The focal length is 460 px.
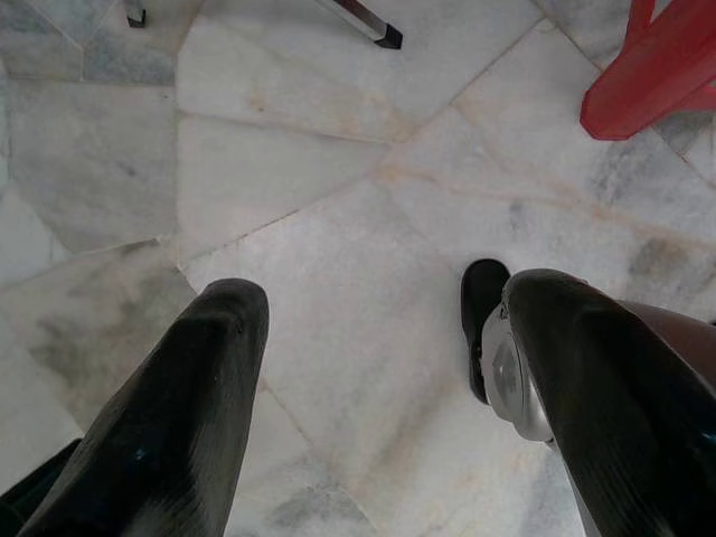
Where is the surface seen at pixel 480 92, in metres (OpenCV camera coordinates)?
(0.165, -0.245, 0.627)

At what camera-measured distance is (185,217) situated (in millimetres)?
697

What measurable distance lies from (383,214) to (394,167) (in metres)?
0.069

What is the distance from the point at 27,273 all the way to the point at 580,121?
0.899m

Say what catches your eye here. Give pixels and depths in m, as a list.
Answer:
- marble floor [336, 168]: 0.657 m

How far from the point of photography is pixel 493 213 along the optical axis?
62.7 cm

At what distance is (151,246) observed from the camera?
709mm

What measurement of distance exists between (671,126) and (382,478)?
0.624 m

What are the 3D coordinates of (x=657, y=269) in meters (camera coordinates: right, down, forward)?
(0.394, 0.001, 0.600)

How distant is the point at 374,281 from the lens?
2.136 ft

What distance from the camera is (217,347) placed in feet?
0.229

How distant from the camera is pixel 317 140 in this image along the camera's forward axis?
66.0 cm

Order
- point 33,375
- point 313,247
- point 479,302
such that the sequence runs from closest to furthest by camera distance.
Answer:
point 479,302, point 313,247, point 33,375

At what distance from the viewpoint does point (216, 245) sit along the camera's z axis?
68.9 centimetres

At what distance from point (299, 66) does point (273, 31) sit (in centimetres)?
6.7

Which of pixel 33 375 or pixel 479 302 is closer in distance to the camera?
pixel 479 302

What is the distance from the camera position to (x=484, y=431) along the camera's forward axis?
2.060ft

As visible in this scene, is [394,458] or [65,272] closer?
[394,458]
